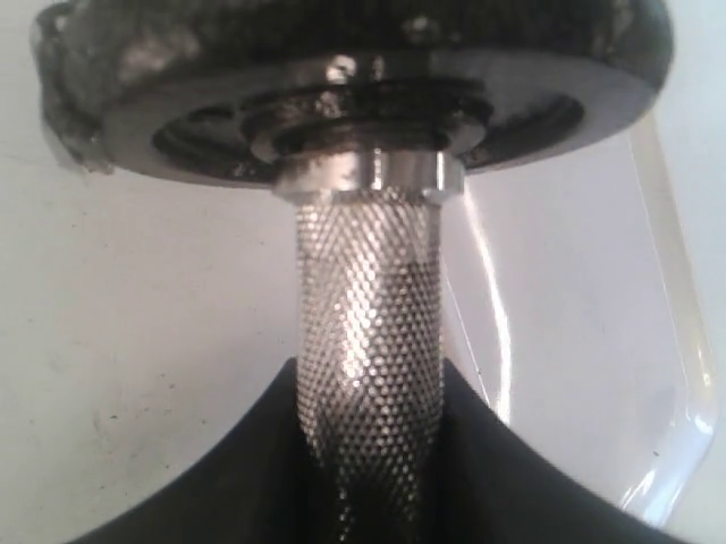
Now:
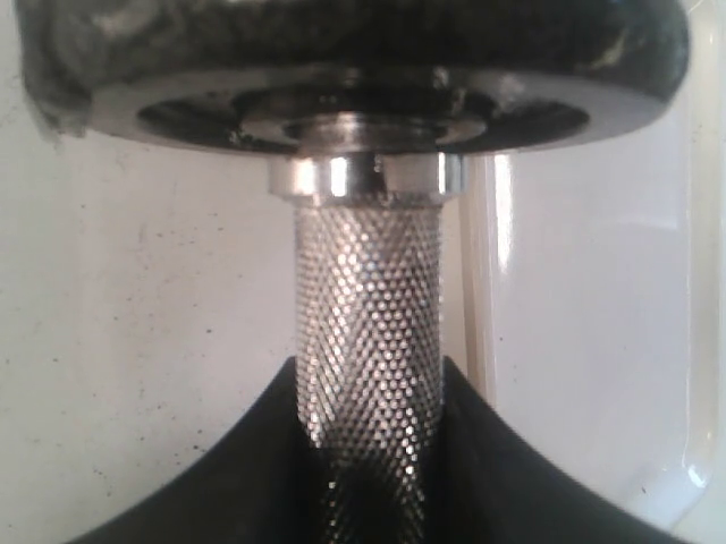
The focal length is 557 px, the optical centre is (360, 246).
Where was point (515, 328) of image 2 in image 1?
[490, 355]
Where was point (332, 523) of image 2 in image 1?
moved
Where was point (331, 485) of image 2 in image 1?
moved
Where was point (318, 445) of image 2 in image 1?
moved
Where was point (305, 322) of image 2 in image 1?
moved
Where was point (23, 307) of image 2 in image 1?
out of view
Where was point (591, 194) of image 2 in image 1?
[534, 198]
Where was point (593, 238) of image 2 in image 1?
[547, 239]
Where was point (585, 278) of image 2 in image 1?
[548, 279]
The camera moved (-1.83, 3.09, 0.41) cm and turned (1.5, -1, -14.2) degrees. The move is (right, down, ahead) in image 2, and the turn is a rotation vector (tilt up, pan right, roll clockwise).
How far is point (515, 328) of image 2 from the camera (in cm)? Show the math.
Match in image 1: (490, 355)
Lens distortion: small
With the camera's turn undone = (490, 355) rotated by (-1.5, 1, 14.2) degrees = (468, 401)
Disparity in y = 401 − 328 = 73 px
Pixels from centre = 401 − 246 = 155 px
Depth = (focal length × move down − pixels from centre × move ahead) ÷ disparity = (557 × 3.09 − 155 × 0.41) ÷ 73 = (1721.13 − 63.55) ÷ 73 = 1657.58 ÷ 73 = 22.7 cm
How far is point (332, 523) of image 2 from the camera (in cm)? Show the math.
Match in image 1: it moved, so can't triangulate
Estimated depth ≈ 8.3 cm
